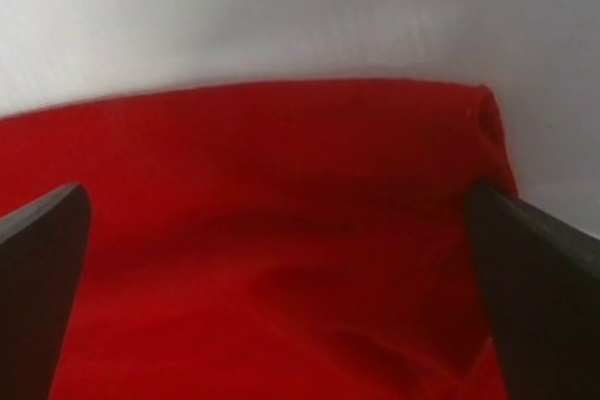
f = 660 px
Distance from the fingertips to the red cloth near [278, 348]: 8.0 cm.
